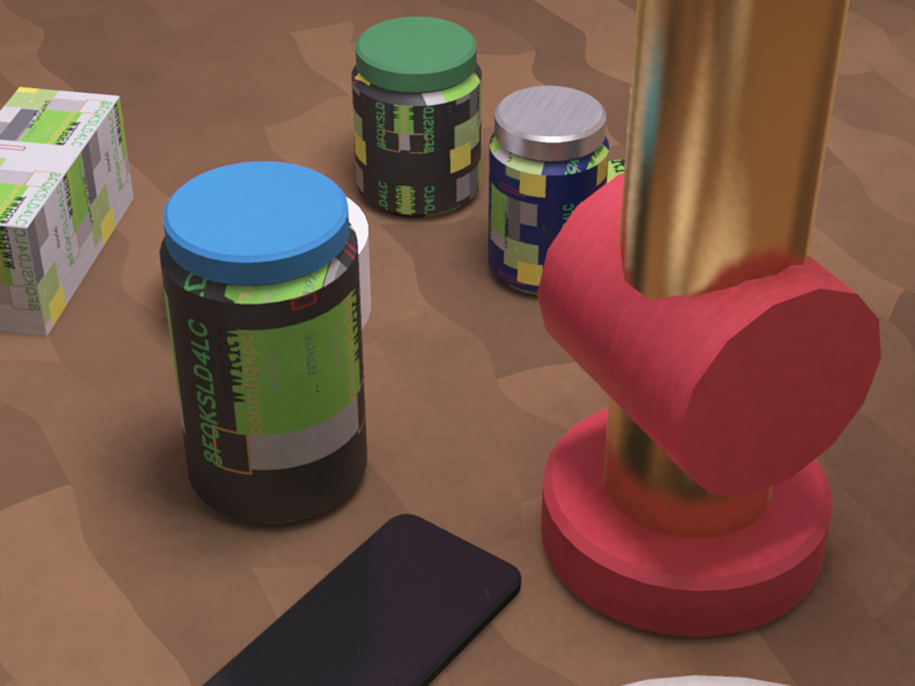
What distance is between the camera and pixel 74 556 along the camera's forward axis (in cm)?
74.3

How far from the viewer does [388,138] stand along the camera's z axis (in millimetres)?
930

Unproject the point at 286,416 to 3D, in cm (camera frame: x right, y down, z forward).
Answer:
(-7.4, 3.2, 71.6)

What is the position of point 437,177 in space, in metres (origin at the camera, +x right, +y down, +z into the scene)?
(-0.011, -0.094, 0.944)

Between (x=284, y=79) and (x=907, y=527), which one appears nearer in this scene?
(x=907, y=527)

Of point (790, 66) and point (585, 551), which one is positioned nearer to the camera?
point (790, 66)

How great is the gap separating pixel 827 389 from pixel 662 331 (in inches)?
2.96

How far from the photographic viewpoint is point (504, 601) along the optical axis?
0.713 m

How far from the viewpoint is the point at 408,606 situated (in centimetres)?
70.7

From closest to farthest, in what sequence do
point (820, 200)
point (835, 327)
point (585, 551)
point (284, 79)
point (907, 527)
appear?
1. point (835, 327)
2. point (585, 551)
3. point (907, 527)
4. point (820, 200)
5. point (284, 79)

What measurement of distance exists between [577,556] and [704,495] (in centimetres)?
6.0

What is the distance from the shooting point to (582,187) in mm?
860

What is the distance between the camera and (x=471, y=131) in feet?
3.096

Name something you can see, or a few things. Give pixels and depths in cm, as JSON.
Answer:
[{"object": "box", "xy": [56, 199], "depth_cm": 86.5}]

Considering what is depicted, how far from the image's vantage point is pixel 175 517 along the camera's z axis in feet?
2.505

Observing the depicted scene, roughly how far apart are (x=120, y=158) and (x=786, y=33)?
49.4 centimetres

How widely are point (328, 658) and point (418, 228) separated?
33.7 cm

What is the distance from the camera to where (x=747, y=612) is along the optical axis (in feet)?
2.281
